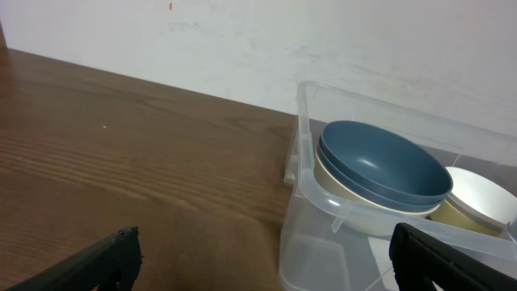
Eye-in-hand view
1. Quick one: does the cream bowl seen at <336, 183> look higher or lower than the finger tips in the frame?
The cream bowl seen at <336, 183> is higher in the frame.
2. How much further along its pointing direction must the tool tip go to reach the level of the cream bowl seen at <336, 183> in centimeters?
About 18.1 centimetres, forward only.
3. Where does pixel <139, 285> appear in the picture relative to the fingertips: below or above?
Pixel <139, 285> appears below the fingertips in the picture.
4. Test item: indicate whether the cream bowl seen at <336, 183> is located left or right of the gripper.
Right, I think.
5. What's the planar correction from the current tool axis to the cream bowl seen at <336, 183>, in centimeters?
Move the gripper 8.8 centimetres to the right and 10.0 centimetres down.
